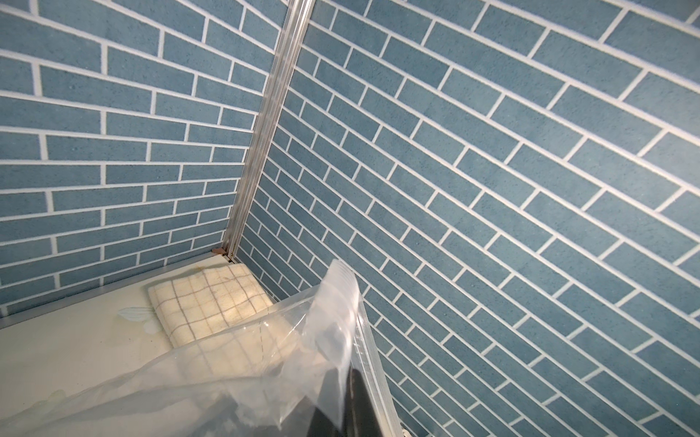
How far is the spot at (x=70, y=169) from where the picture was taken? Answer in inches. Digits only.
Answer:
14.0
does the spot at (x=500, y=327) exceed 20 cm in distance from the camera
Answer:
yes
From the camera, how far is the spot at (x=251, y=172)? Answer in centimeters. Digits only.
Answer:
62.3
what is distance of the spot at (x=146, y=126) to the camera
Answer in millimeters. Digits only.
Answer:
398
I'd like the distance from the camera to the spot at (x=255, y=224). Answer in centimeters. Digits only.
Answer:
69.2
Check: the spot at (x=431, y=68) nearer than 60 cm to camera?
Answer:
yes
